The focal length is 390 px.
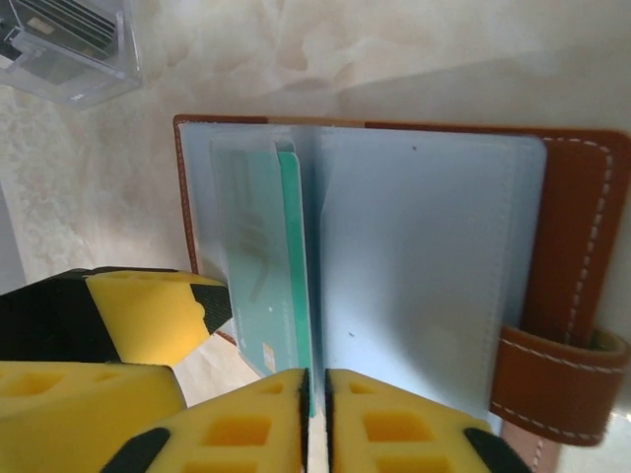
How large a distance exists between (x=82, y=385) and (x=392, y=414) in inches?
2.57

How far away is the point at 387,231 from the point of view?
94mm

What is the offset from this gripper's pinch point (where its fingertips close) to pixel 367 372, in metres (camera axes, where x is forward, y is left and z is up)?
(0.017, -0.014, -0.002)

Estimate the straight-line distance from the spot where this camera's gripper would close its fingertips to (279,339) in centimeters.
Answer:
4.2

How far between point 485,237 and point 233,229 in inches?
3.57

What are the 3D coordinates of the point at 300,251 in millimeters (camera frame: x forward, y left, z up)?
(114, 5, -3)

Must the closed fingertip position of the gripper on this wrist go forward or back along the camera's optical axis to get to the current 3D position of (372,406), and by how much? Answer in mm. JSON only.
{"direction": "back", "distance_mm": 23}

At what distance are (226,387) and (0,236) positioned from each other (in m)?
0.59

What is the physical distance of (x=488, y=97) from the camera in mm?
89

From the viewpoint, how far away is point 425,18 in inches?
3.71

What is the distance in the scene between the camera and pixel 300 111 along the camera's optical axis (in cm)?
12.8

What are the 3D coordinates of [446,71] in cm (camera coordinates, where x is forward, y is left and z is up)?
(9.4, -3.2, 4.1)

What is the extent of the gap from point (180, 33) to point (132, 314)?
0.403 ft

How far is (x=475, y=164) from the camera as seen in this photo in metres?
0.08

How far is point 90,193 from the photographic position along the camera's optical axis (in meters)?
0.28

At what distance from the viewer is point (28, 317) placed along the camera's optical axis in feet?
0.51

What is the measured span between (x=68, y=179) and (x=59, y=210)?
0.05 metres

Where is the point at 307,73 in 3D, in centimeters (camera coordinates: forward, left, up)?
(12.3, 0.3, 5.3)

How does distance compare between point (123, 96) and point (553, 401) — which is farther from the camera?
point (123, 96)

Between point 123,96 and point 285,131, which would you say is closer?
point 285,131

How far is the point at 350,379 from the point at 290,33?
0.11 metres

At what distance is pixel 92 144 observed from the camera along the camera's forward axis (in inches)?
10.25

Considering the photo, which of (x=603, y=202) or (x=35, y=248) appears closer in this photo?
(x=603, y=202)

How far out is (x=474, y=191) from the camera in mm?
78

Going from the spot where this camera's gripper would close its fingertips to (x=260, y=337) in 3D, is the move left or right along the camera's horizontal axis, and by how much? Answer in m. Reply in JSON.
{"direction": "left", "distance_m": 0.021}

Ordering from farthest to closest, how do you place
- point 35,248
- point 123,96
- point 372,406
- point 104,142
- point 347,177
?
point 35,248
point 104,142
point 123,96
point 347,177
point 372,406

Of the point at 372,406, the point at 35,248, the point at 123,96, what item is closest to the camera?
the point at 372,406
